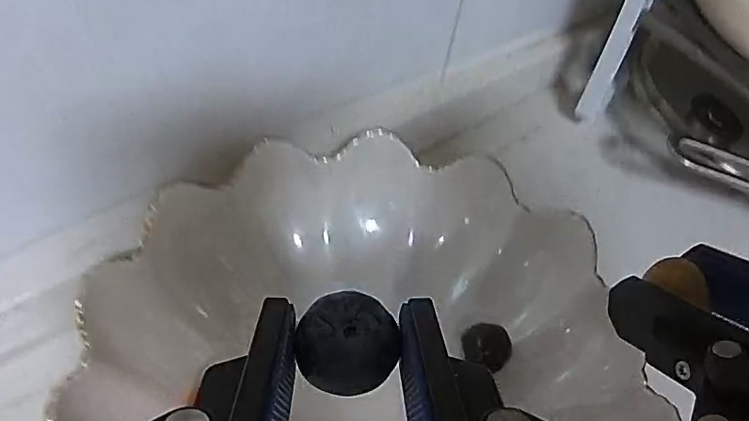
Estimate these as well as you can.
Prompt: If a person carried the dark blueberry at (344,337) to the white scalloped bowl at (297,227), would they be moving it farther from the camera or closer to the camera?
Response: farther

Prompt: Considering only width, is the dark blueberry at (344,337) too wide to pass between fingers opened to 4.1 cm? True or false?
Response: false

